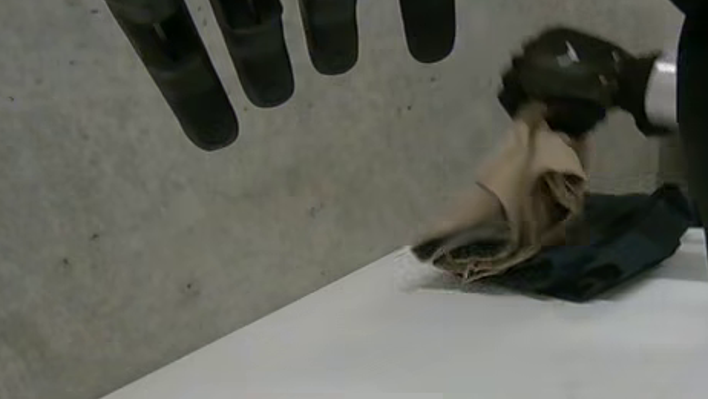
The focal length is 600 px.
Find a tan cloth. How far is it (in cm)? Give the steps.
Position in the image: (523, 201)
Edges: (477, 180), (554, 243)
Size in pixels = √((554 − 477)² + (243 − 180)²) = 99 px
Physical size ≈ 10.6 cm
Depth = focal length × physical size ÷ size in pixels = 600 × 10.6 ÷ 99 = 64.2 cm
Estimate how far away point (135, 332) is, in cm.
68.3
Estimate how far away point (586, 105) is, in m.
0.576
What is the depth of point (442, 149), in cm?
102.9
